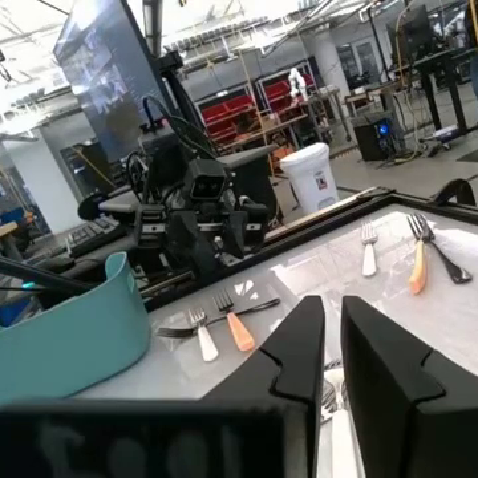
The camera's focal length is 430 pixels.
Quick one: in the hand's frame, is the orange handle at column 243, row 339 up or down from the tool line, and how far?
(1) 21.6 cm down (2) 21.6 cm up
1
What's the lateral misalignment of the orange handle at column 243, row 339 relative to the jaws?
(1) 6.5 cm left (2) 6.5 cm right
1
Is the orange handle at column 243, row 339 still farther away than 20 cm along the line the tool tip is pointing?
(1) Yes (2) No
1
